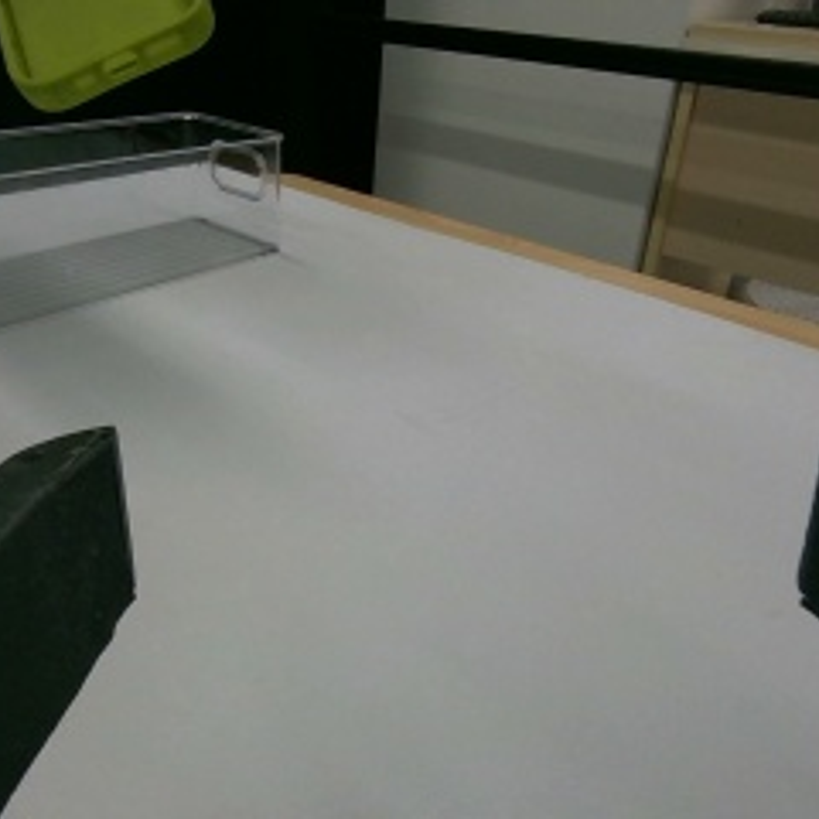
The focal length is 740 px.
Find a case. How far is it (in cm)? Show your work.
Location: (104, 42)
Opposite edges: (5, 56), (185, 56)
Size in the image = 185 - 5 = 180 px
Physical size: about 6.7 cm
Distance = focal length * physical size / size in the image = 740 * 6.7 / 180 = 27.5 cm
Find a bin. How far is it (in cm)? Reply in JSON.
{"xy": [22, 213], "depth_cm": 35.0}
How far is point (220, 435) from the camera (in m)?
0.292
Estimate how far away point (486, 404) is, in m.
0.326
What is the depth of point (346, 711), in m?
0.186
